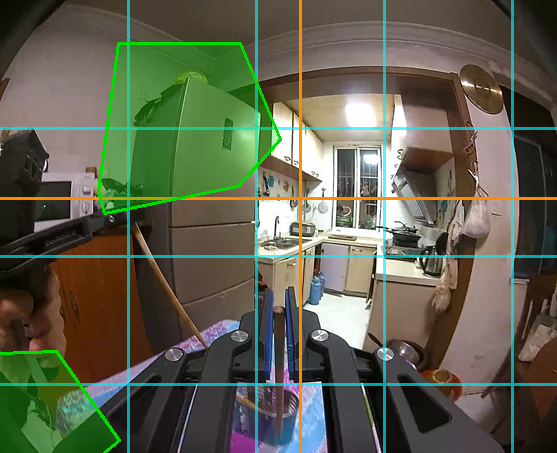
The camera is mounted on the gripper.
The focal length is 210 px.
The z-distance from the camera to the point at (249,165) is one hundred sixteen centimetres.
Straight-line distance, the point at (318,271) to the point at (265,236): ninety-four centimetres.
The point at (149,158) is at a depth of ninety-two centimetres.
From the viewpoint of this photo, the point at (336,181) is three hundred thirty-two centimetres away.
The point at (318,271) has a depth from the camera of two hundred ninety-five centimetres.
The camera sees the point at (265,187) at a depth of two hundred fifty-three centimetres.
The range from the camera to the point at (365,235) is three hundred sixteen centimetres.
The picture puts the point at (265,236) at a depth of two hundred fifty-nine centimetres.
